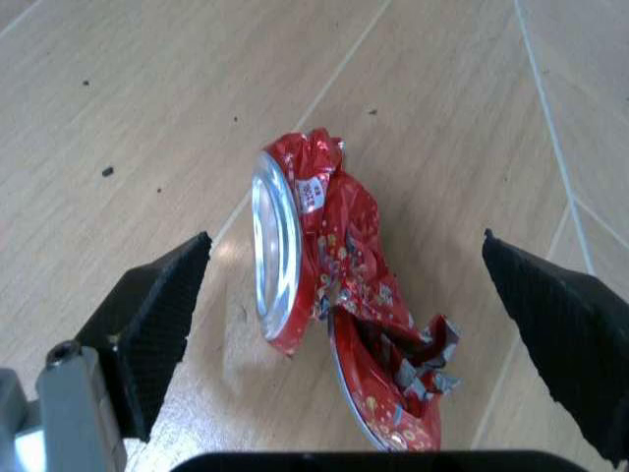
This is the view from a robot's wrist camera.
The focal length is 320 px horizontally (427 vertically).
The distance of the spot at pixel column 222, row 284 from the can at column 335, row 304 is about 0.061 meters.
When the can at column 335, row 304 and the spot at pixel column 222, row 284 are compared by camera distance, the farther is the spot at pixel column 222, row 284.
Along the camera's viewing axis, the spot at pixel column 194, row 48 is 0.177 meters out.
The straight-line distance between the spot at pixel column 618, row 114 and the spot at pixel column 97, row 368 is 0.290 meters.
